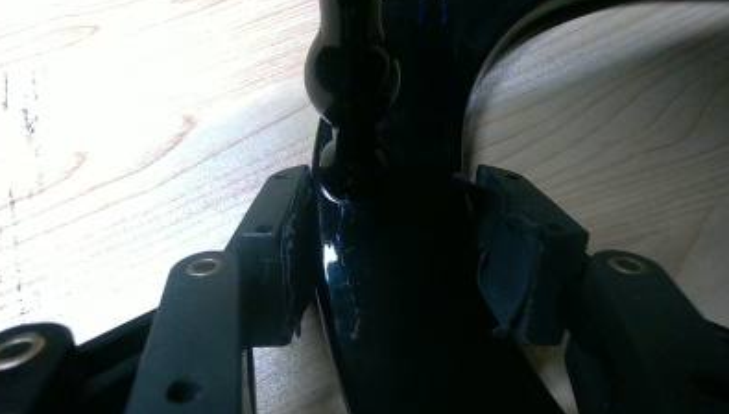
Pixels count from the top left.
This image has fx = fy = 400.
How do point (301, 76) and point (176, 243) compare, which is closer to the camera? Answer in a sentence.
Point (176, 243) is nearer the lens.
What's the 3D distance point (205, 191) to point (580, 126) (inches)? Round it. Answer in a sentence.
They're about 5 inches apart.
How far apart, point to point, are point (633, 137) and point (283, 372) (inches)? Round it. Answer in a sentence.
I'd say 5 inches.
